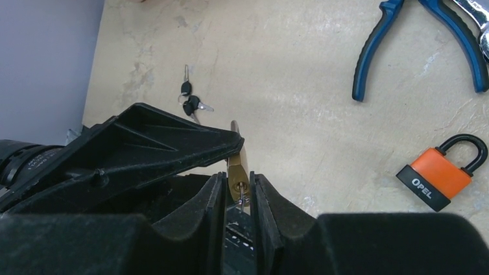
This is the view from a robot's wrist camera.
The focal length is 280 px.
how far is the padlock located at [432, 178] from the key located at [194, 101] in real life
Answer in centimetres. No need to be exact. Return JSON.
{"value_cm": 33}
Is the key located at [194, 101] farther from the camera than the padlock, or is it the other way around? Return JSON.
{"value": "key"}
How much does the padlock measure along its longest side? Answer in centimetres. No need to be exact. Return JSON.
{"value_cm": 7}
